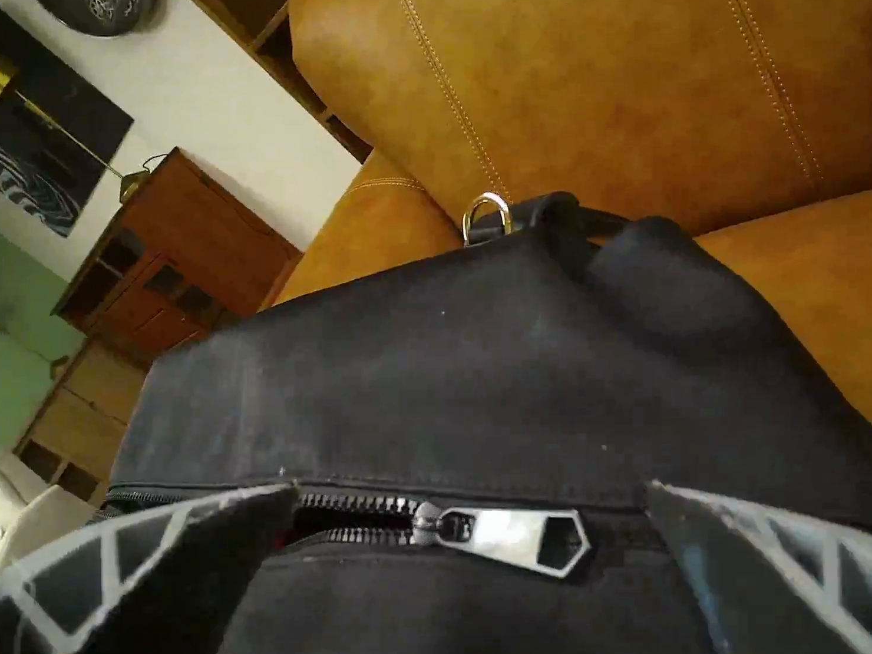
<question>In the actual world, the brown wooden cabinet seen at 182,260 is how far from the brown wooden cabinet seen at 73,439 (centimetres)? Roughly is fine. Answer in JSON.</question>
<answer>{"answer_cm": 185}</answer>
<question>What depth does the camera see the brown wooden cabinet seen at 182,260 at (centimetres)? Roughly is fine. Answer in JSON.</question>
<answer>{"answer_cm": 243}</answer>
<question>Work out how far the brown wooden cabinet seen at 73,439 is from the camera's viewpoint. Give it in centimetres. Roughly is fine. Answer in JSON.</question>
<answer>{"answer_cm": 339}</answer>
